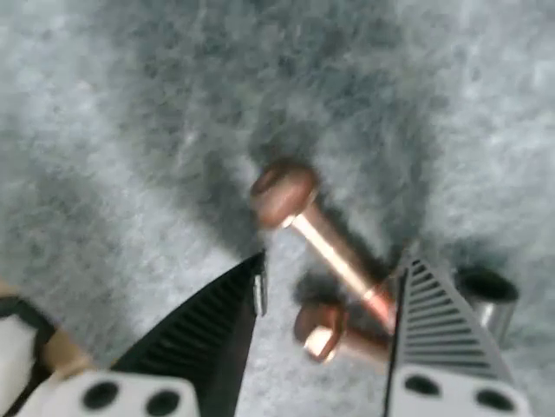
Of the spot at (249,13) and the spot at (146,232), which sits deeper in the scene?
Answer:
the spot at (146,232)
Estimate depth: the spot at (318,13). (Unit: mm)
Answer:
around 94 mm
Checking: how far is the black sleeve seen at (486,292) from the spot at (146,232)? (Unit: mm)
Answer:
around 105 mm
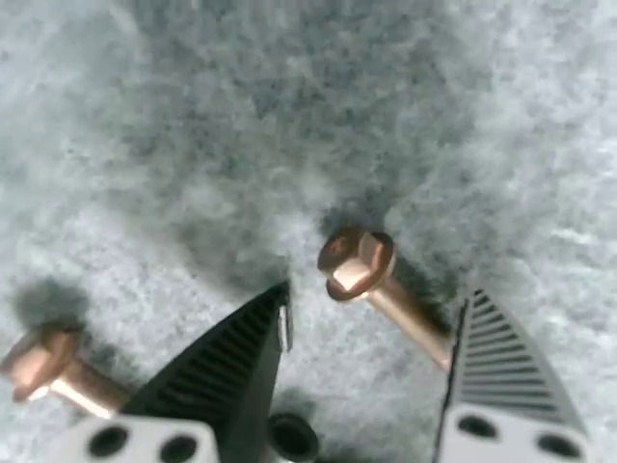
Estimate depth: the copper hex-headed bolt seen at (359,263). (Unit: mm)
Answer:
around 110 mm
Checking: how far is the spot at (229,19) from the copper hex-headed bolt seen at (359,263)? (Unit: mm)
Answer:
around 63 mm
